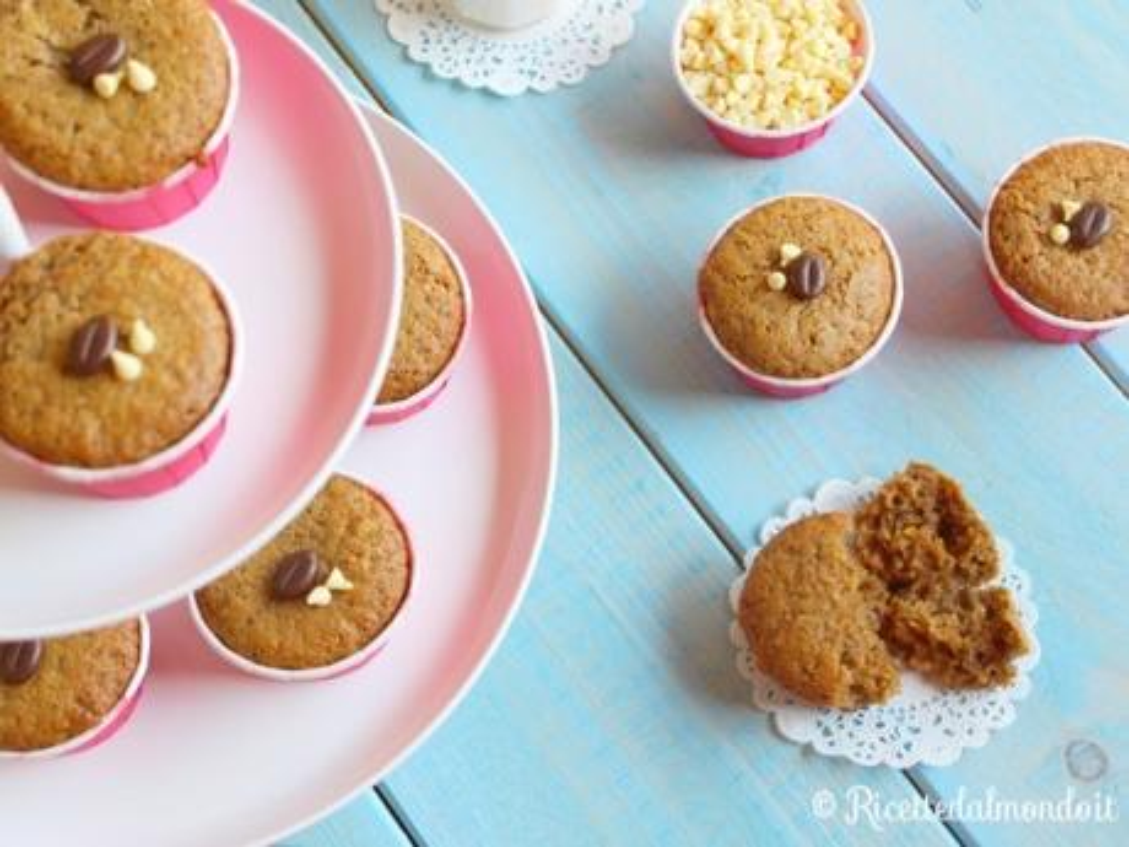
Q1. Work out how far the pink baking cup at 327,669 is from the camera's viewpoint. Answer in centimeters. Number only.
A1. 66.8

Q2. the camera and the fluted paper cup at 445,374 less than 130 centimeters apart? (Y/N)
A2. Y

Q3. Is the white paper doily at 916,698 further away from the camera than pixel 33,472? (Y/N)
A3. Y

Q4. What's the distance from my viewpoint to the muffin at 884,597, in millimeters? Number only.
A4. 736

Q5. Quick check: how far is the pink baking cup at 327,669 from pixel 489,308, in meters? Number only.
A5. 0.125

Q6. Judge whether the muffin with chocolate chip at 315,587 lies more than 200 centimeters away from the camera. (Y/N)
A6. N

